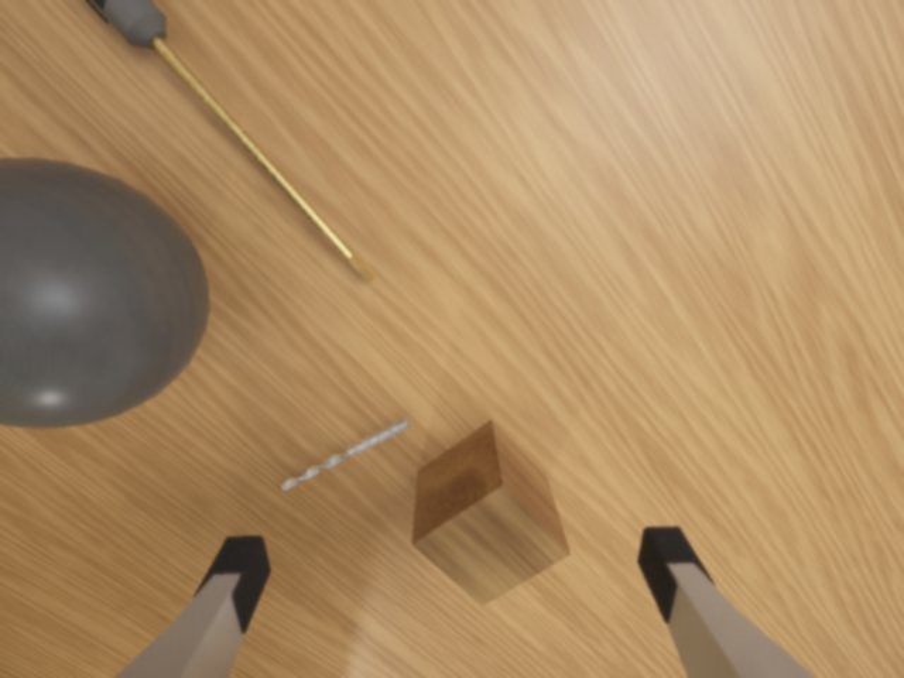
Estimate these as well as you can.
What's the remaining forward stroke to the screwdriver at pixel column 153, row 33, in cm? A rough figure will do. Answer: roughly 6 centimetres
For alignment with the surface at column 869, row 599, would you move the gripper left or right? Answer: right
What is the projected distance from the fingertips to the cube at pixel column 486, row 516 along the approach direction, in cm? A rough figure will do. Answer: roughly 3 centimetres
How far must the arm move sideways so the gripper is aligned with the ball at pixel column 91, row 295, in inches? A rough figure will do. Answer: left by 3 inches
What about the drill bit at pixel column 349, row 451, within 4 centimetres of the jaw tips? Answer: no
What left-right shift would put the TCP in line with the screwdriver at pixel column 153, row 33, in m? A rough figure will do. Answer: left by 0.08 metres
